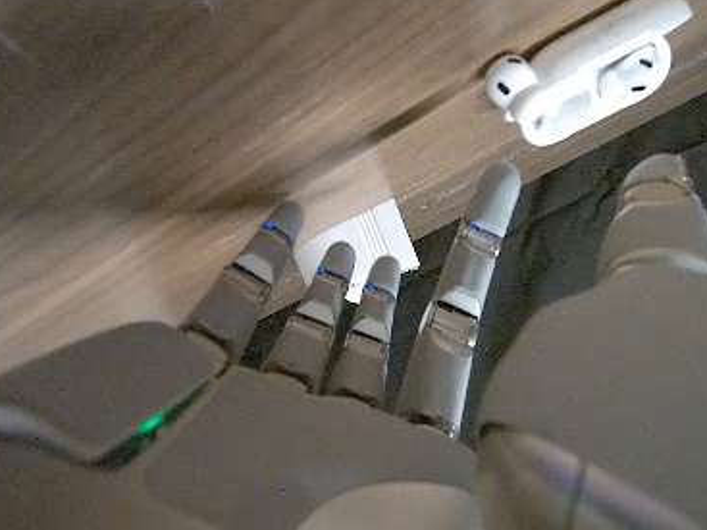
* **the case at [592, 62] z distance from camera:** 15.4 cm
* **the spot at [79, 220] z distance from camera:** 13.3 cm
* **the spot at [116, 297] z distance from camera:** 22.5 cm
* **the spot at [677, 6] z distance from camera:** 14.8 cm
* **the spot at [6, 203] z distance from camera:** 11.0 cm
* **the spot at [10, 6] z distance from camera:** 6.7 cm
